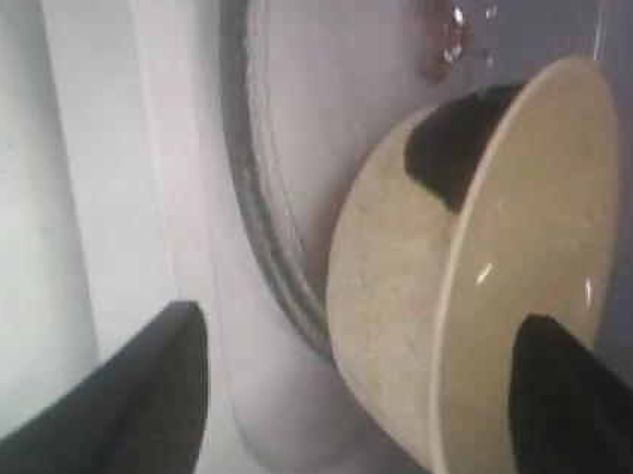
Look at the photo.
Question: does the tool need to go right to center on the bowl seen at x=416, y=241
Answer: yes

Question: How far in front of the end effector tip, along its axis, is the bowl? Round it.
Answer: about 6 cm

